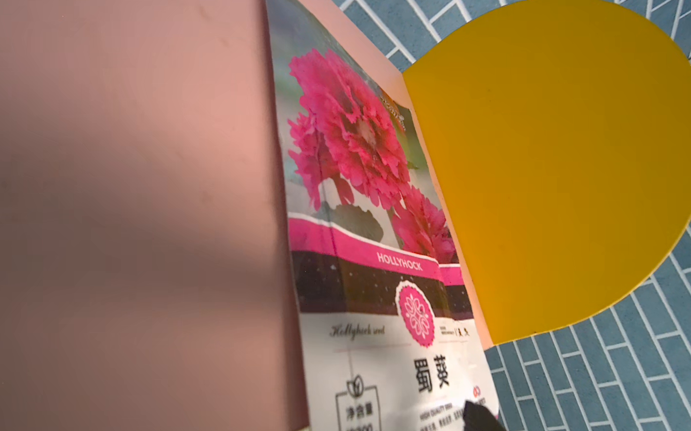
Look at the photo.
Kindly provide the distance between pixel (434, 353) and the hollyhock seed bag at pixel (364, 166). (in centimeters)
roughly 8 cm
How far does pixel (194, 303) lie from the point of view of this shot? (in centimeters)
I'd say 7 cm.
From the camera, how far is the hollyhock seed bag at pixel (364, 166)? (in centimeters)
Close to 14 cm.
Report the depth value at pixel (678, 376). (in centimeters)
Close to 52 cm.
depth from camera for pixel (434, 353)
(in centimeters)
Pixel (434, 353) sits about 13 cm away.
If you stretched a string from pixel (391, 343) straight to pixel (389, 73), how long would it be? (in centimeters)
Looks like 19 cm.
If I drew a straight line from pixel (136, 226) to pixel (565, 203), how long would it be? (in centimeters)
Estimated: 19 cm.
Seen from the camera, which is farther off, pixel (136, 226) or pixel (389, 73)?
The farther one is pixel (389, 73).
